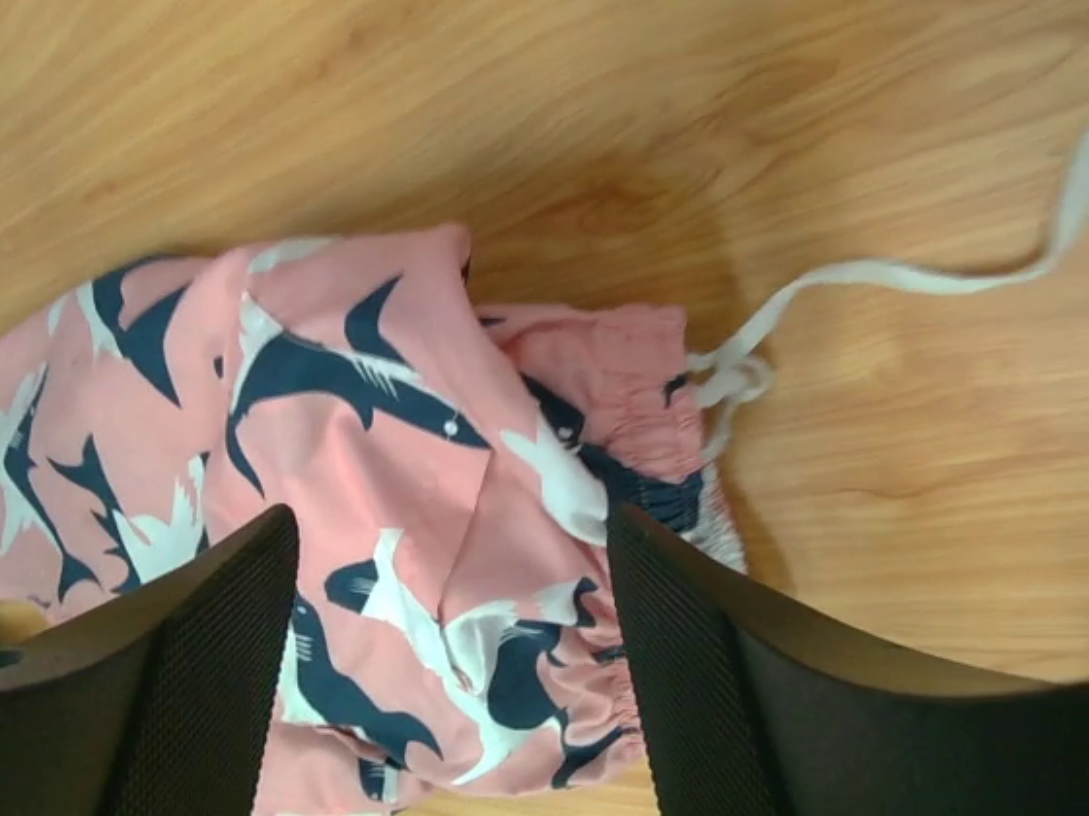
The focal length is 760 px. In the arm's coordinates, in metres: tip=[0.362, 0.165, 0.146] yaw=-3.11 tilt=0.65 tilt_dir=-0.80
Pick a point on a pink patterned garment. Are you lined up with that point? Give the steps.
Pink patterned garment: pixel (448, 442)
Spot straight below the gripper: (525, 453)
Gap right in the picture ≈ -0.026 m
Gap up in the picture ≈ -0.006 m
Picture right, in the arm's axes = (cos(yaw), sin(yaw)) = (cos(-3.11), sin(-3.11)) = (-1.000, -0.032)
Picture up, in the arm's axes = (-sin(yaw), cos(yaw)) = (0.032, -1.000)
Move = gap right × picture right + gap up × picture up = -0.026 × (-1.000, -0.032) + (-0.006) × (0.032, -1.000) = (0.026, 0.007) m
Goal = tip + move = (0.362, 0.165) + (0.026, 0.007) = (0.388, 0.172) m
Distance to move = √(0.026² + 0.007²) = 0.027 m
Lined up (within 0.02 m)? 0.027 ≥ 0.02, so no
